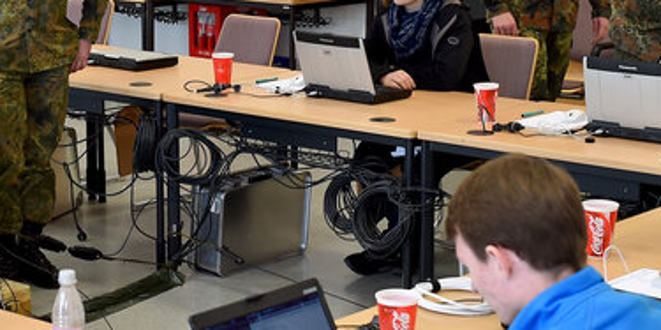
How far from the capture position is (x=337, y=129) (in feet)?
16.6

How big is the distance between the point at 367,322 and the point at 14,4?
264 cm

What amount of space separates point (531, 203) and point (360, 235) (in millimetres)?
3378

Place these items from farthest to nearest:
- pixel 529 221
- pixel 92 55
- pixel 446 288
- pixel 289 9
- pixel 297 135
1. pixel 289 9
2. pixel 92 55
3. pixel 297 135
4. pixel 446 288
5. pixel 529 221

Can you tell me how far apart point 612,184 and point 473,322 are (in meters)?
1.51

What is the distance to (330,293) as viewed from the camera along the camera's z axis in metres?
5.39

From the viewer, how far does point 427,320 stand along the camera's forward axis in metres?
2.99

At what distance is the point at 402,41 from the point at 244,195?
86cm

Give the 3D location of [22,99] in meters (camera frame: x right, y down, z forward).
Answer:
(-1.13, -0.24, 5.16)

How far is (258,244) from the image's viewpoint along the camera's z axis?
5.72 metres

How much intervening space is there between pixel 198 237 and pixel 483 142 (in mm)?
1466

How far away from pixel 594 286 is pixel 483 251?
16cm

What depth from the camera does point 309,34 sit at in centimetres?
541

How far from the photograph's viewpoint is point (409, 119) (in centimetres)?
502

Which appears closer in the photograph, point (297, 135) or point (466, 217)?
point (466, 217)

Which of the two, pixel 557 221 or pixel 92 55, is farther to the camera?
pixel 92 55

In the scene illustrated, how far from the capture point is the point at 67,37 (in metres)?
5.23

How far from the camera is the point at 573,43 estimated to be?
782cm

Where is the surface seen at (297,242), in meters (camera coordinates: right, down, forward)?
(-0.14, 0.32, 5.92)

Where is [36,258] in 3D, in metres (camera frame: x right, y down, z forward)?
(-1.12, 0.35, 5.36)

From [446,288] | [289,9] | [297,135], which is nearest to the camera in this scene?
[446,288]

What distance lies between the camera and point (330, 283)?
218 inches

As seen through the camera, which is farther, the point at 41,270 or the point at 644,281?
the point at 41,270
